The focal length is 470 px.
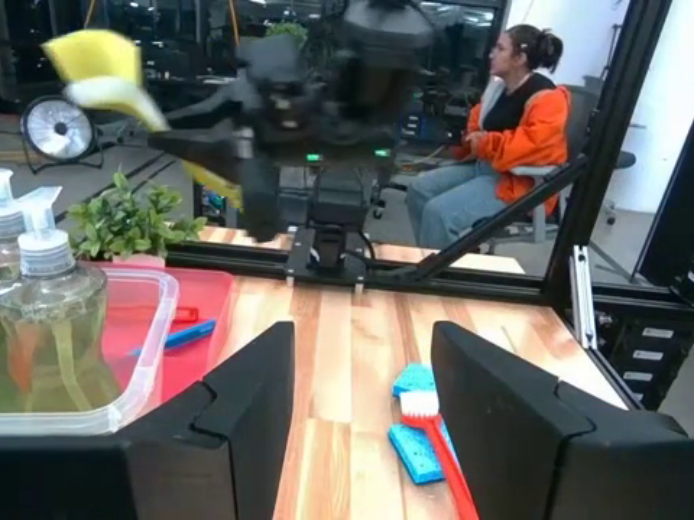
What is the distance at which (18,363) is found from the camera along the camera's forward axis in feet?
0.838

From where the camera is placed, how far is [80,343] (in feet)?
0.857

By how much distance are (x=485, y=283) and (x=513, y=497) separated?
672 millimetres

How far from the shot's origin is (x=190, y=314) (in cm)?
53.6

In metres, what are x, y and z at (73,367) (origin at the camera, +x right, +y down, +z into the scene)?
(-0.161, 0.063, 0.265)

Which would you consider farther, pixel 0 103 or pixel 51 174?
pixel 0 103

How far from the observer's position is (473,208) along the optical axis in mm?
1986

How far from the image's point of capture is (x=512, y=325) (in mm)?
645

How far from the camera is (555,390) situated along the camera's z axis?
7.2 centimetres

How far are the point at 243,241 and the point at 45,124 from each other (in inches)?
137.32

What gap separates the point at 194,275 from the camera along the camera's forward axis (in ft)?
1.821

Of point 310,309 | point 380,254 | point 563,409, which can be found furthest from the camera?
point 380,254

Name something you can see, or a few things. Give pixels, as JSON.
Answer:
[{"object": "seated person", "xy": [511, 137]}]

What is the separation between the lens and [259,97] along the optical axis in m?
0.370

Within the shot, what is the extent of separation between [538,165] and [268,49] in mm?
1774

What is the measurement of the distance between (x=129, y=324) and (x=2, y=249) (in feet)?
0.437

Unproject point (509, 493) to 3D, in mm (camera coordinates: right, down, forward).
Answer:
(25, 36, 73)
